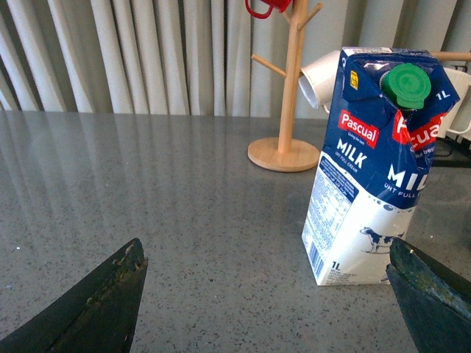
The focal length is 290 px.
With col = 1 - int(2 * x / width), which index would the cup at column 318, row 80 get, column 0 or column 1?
Column 0
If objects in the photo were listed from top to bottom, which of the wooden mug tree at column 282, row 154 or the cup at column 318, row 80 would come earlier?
The cup
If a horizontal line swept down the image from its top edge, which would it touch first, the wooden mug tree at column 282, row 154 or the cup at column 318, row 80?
The cup
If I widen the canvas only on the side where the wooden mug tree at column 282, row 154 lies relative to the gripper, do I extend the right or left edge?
Right
